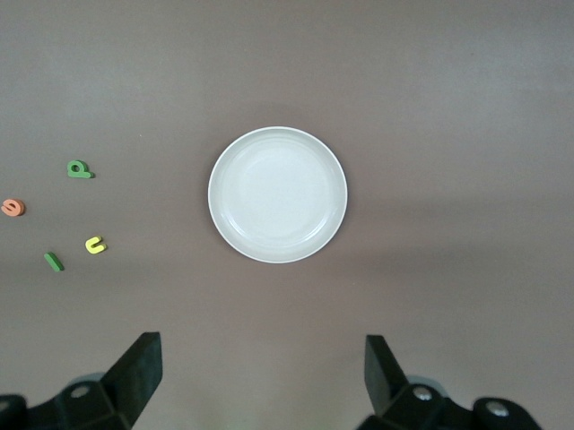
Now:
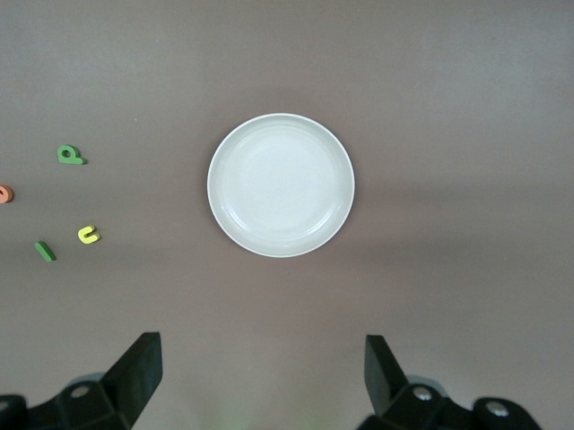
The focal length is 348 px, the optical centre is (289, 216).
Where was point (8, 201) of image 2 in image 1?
[20, 214]
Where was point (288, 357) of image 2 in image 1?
[288, 362]
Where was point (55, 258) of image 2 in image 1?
[63, 268]
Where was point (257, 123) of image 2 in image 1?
[254, 136]
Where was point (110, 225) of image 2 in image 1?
[116, 235]
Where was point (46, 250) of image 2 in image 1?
[55, 260]
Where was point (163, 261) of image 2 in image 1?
[167, 269]
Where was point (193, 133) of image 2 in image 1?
[194, 147]
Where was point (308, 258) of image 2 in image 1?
[306, 264]
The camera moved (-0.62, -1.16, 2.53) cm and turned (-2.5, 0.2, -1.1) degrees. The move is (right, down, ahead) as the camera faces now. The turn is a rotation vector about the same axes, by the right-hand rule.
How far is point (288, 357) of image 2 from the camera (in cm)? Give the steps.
Same point in image 1: (288, 362)
Lens distortion: small
With the camera's turn undone = (288, 362) rotated by (2.5, -0.2, 1.1) degrees = (284, 344)
Shift in y = 344 - 357 = -13 px
Pixels from centre = 344 - 216 = 128 px
Depth = (focal length * move down - pixels from centre * move ahead) / shift = (348 * (-1.16) - 128 * 2.53) / (-13) = (-403.68 - 323.84) / (-13) = -727.52 / (-13) = 56.0 cm
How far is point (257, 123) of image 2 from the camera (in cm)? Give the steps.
Same point in image 1: (254, 136)
Lens distortion: small
With the camera's turn undone = (254, 136) rotated by (2.5, -0.2, 1.1) degrees = (254, 119)
Shift in y = 119 - 123 = -4 px, too small to triangulate
Estimated depth: about 44.8 cm
